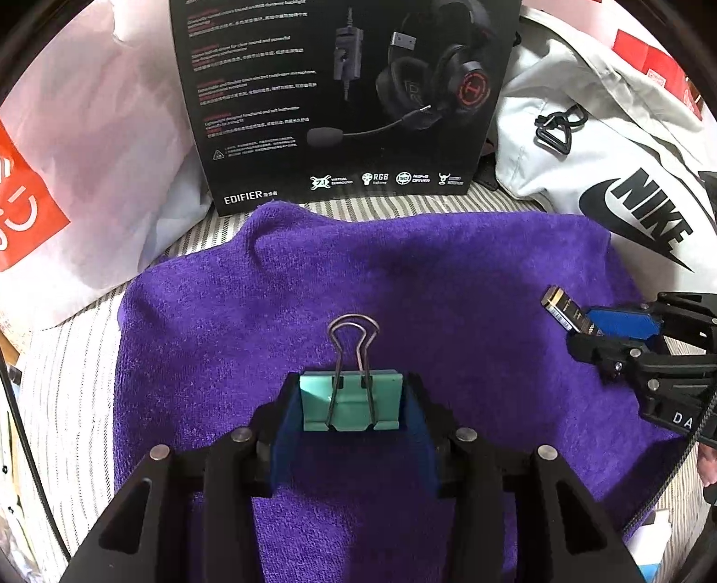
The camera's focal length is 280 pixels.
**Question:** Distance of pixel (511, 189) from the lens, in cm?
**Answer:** 22.1

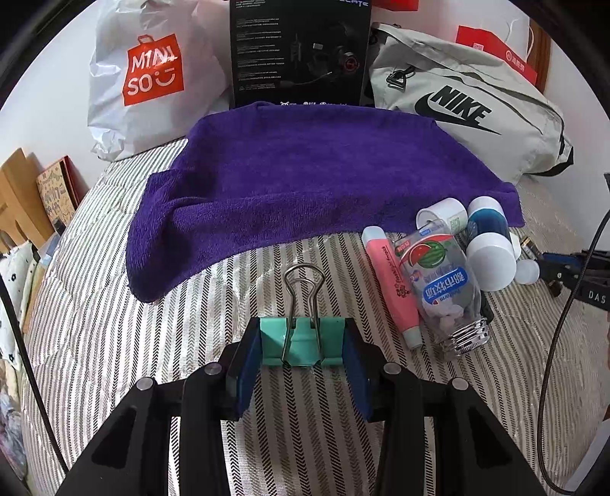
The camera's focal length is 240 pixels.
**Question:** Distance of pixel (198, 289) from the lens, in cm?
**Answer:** 14.1

